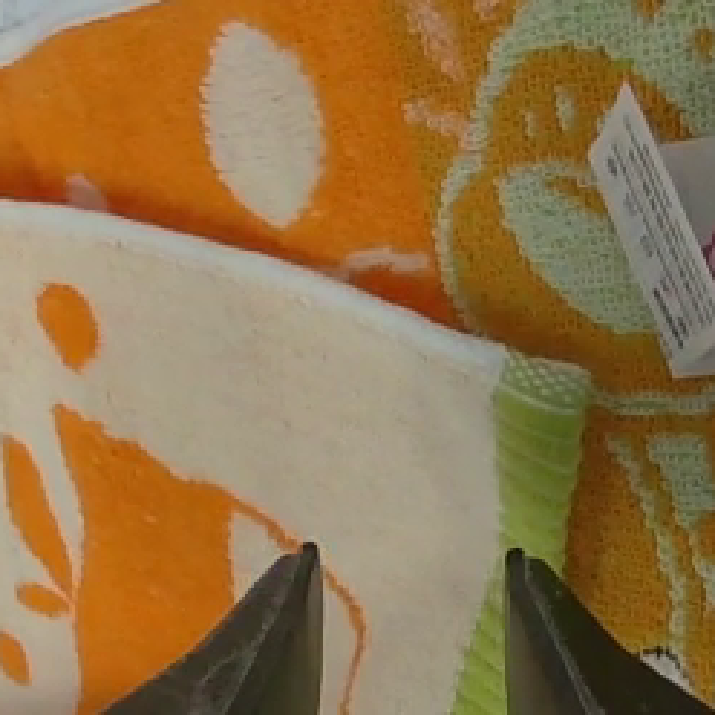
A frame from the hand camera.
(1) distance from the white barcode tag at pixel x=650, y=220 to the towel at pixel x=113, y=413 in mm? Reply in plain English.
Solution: Roughly 130 mm.
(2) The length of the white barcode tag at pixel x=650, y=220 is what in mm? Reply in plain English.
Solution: Roughly 33 mm.
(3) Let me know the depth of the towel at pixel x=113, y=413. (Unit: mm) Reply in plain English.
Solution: It's 232 mm away.
